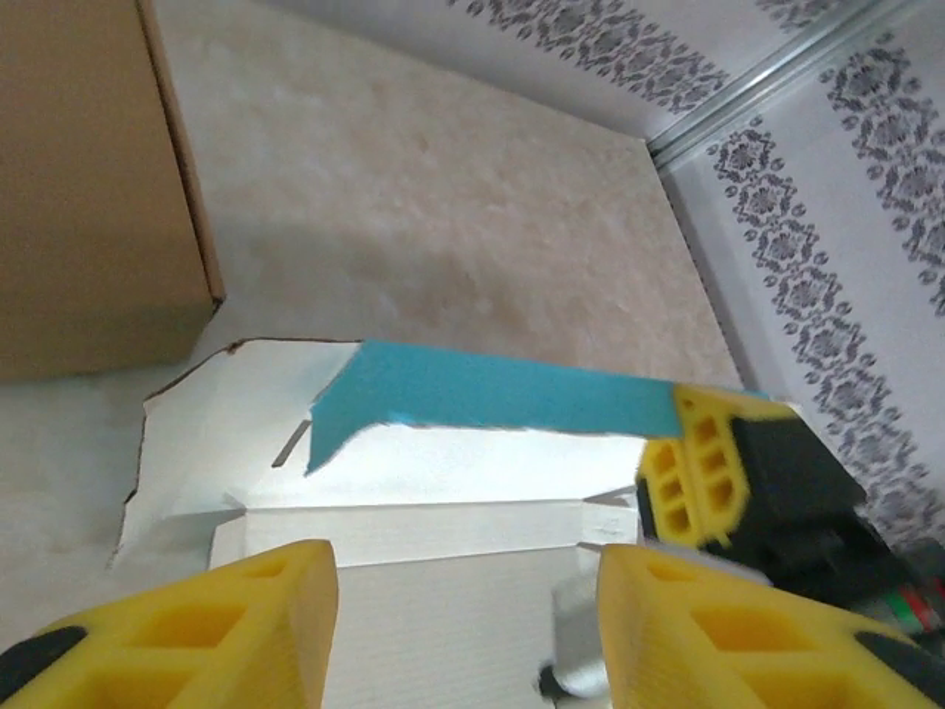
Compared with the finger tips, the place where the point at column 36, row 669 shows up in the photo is lower.
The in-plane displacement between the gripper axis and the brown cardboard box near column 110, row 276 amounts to 125 mm to the left and 9 mm up.
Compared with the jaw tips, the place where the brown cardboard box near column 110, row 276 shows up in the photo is higher.
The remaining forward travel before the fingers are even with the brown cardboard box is 124 mm.
